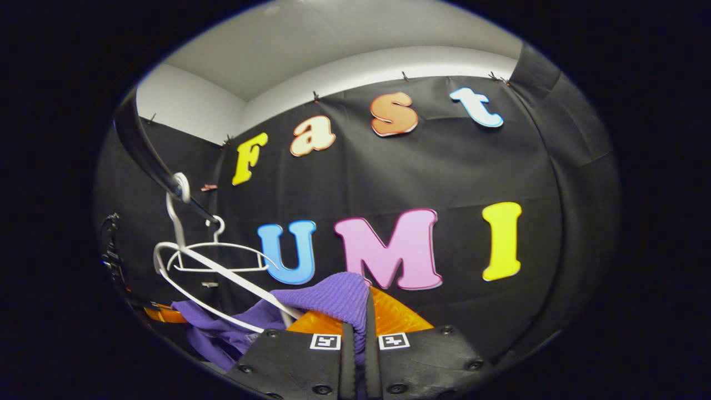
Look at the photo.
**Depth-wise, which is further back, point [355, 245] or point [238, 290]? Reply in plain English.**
Point [238, 290] is further away.

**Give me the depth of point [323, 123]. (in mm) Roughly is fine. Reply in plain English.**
Roughly 705mm.

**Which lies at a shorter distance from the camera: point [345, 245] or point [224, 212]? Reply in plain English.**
Point [345, 245], by the look of it.

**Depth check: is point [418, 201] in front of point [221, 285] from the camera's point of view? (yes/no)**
Yes

